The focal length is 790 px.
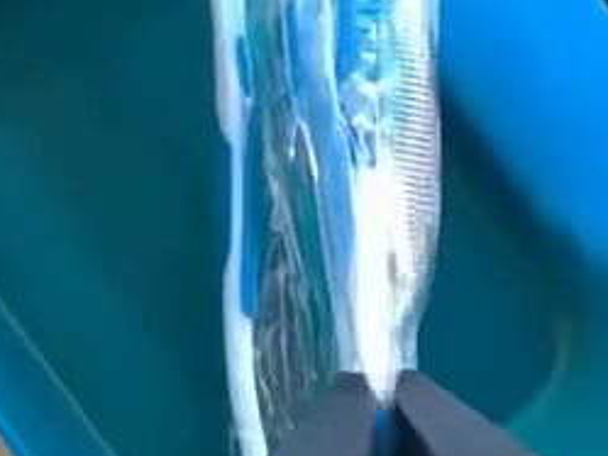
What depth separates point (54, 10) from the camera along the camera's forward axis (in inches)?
7.16

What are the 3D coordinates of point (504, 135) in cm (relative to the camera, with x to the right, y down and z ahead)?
(4.3, -1.9, 16.9)

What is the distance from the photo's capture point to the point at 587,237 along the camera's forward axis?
16.8 centimetres

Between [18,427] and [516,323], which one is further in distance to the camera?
[516,323]

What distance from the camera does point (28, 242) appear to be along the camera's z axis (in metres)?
0.170

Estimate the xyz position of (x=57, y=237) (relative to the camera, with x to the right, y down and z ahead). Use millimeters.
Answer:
(-53, 2, 172)

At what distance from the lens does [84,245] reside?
0.173 metres

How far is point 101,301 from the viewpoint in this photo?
17.1 centimetres

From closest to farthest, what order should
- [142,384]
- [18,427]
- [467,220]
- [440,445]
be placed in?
[440,445] < [18,427] < [142,384] < [467,220]

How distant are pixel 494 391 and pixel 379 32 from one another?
0.106 meters

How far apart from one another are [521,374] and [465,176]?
0.049 metres

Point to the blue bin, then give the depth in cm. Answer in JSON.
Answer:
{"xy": [8, 191], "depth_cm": 17.1}

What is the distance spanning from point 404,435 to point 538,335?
109mm

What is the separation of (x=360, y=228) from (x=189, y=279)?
0.281ft

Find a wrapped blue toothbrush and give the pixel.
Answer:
(335, 118)

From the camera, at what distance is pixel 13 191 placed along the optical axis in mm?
172

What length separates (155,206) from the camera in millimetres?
178

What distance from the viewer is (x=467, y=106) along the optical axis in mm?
171

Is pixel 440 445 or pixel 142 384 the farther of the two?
pixel 142 384
